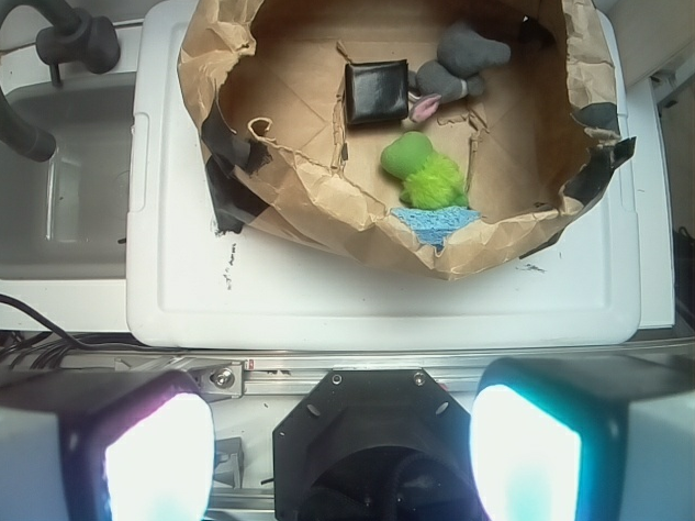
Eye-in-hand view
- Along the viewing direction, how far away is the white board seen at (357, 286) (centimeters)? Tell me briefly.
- 28.9 centimeters.
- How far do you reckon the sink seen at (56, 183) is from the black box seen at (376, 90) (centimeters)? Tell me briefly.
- roughly 30.4 centimeters
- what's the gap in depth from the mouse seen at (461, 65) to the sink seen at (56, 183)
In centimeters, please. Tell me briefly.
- The sink seen at (56, 183) is farther by 5.4 centimeters.
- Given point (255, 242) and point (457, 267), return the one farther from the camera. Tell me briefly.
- My answer is point (255, 242).
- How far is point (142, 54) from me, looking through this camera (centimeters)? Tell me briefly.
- Point (142, 54) sits about 28.9 centimeters away.
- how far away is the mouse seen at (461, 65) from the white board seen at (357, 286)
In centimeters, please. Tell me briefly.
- I'd say 18.0 centimeters.
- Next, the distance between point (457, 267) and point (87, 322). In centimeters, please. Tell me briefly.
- Somewhere around 30.8 centimeters.
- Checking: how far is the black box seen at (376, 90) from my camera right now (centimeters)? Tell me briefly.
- About 27.1 centimeters.
